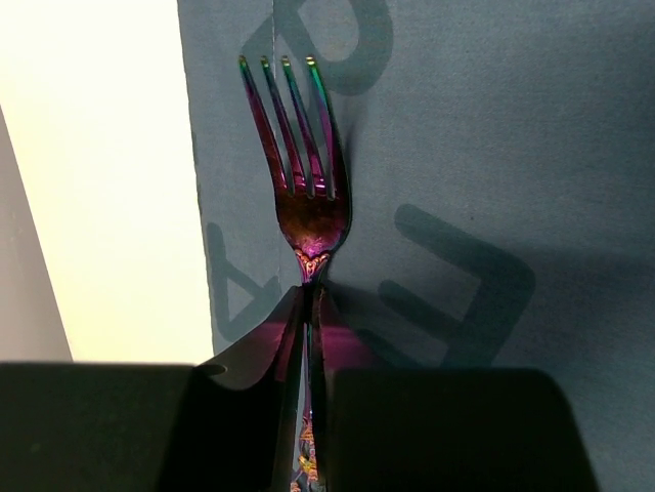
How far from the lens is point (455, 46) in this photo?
9.5 centimetres

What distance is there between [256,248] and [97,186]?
15.3cm

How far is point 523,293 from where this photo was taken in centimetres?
10.2

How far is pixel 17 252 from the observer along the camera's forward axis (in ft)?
1.348

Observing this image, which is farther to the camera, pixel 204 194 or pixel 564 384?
pixel 204 194

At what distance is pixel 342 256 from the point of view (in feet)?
0.452

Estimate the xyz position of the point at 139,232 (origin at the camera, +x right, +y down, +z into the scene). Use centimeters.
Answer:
(-11.1, -1.2, 23.5)

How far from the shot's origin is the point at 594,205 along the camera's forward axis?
0.285 feet

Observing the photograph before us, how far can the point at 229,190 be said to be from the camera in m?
0.167

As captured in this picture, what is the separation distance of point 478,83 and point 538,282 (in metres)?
0.050

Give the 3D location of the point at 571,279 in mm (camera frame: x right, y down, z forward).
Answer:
(58, 6, 94)

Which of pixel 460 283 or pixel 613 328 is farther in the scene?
pixel 460 283

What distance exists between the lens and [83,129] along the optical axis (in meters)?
0.243

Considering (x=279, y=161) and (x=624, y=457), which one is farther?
(x=279, y=161)

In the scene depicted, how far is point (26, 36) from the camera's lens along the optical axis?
25.6cm

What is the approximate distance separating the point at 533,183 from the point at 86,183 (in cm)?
27.3

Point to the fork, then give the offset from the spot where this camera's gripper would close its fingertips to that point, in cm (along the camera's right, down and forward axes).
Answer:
[305,196], offset (-0.1, -3.5, -2.0)

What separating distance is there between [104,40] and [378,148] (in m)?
0.166
